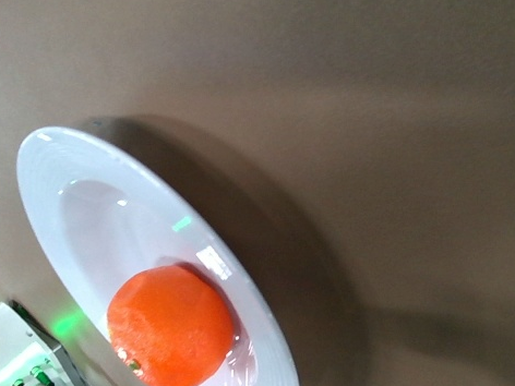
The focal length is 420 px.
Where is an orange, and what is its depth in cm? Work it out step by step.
Pixel: (169, 320)
Edge pixels: (126, 282), (215, 371)
Apparent size = sqrt((215 - 126)^2 + (371 - 282)^2) = 126 px
Physical size: about 7.0 cm
Depth = focal length * physical size / apparent size = 420 * 7.0 / 126 = 23.3 cm
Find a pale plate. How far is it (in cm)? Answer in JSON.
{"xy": [108, 221], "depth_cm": 26.2}
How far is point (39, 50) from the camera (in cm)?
22.7
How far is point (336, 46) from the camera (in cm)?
12.7
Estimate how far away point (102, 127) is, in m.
0.233
